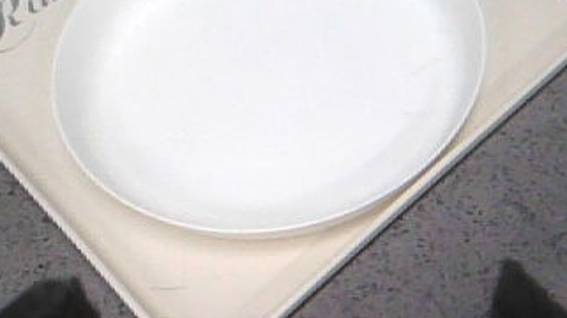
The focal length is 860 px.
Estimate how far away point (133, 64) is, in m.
0.389
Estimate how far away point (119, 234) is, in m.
0.342
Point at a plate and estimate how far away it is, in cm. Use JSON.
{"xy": [271, 66], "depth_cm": 38.0}
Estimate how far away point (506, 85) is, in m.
0.362
